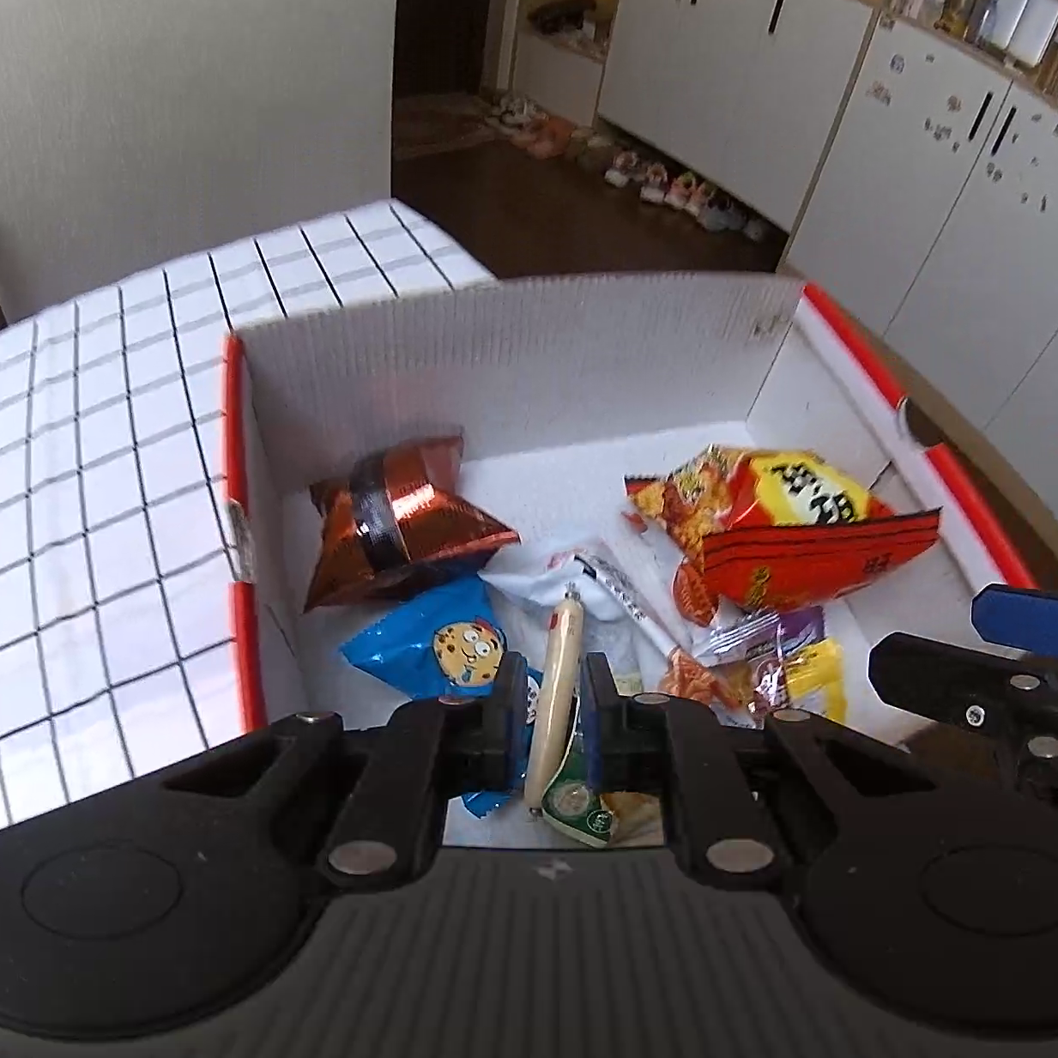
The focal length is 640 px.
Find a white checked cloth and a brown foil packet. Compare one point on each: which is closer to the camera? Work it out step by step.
White checked cloth: at (51, 541), depth ~ 26.1 cm
Brown foil packet: at (399, 533), depth ~ 23.2 cm
Comparison: 23.2 < 26.1
Closer to the camera: brown foil packet
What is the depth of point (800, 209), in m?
1.636
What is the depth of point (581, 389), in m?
0.310
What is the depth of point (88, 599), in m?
0.249
